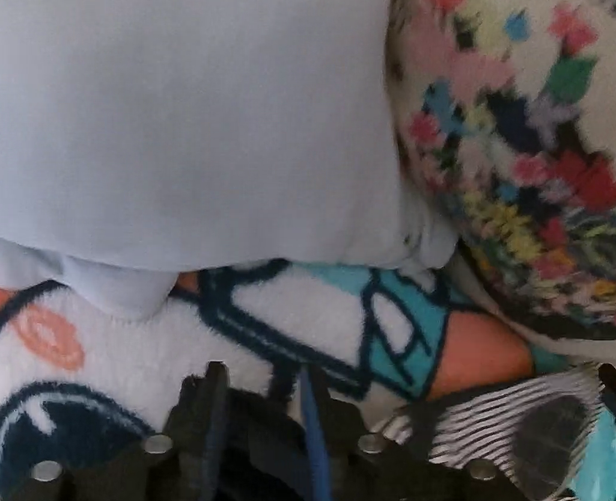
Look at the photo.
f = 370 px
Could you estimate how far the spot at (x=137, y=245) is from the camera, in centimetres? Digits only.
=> 11.9
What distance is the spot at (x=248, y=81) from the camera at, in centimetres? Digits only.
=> 8.2
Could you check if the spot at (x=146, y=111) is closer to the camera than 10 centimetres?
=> Yes
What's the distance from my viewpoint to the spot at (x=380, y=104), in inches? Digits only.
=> 4.5
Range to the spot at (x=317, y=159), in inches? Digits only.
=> 4.4
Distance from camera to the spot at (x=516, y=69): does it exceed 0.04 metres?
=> Yes
